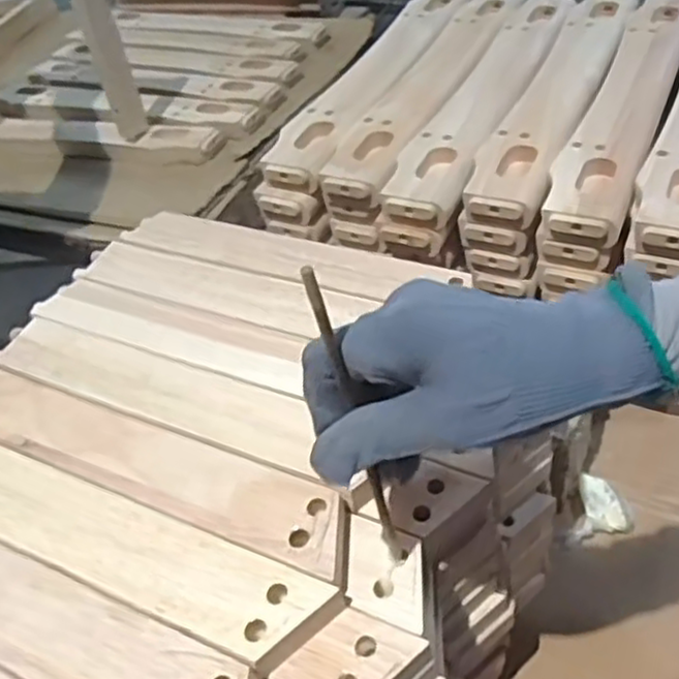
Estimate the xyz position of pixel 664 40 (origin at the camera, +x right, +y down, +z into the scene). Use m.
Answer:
(0.373, -0.343, 0.784)

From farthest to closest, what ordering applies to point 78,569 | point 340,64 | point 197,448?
1. point 340,64
2. point 197,448
3. point 78,569

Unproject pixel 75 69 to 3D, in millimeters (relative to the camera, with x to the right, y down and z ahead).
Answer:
(-478, -492, 1318)

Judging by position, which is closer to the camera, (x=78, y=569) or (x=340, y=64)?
(x=78, y=569)

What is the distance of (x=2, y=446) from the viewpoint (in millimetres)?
443

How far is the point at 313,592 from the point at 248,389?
139mm

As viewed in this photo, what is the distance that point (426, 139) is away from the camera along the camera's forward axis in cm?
71.8

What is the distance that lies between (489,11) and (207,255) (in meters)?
0.615

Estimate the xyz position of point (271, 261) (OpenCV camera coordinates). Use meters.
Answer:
(-0.048, -0.056, 0.518)

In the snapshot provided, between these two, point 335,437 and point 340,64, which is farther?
point 340,64

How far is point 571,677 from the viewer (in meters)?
0.572

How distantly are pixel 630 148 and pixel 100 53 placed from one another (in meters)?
0.735

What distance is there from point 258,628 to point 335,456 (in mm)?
104

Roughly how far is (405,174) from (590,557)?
38.6 cm

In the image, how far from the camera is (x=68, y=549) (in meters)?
0.384

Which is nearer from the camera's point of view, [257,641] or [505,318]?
[505,318]

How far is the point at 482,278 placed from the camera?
27.29 inches

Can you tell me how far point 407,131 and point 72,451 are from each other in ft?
1.552

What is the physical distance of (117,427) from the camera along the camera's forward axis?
0.436m

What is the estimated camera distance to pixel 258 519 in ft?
1.223

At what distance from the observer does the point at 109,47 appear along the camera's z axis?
1.001 metres

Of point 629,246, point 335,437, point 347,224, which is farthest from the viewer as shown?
point 347,224

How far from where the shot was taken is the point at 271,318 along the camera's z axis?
48.4 cm
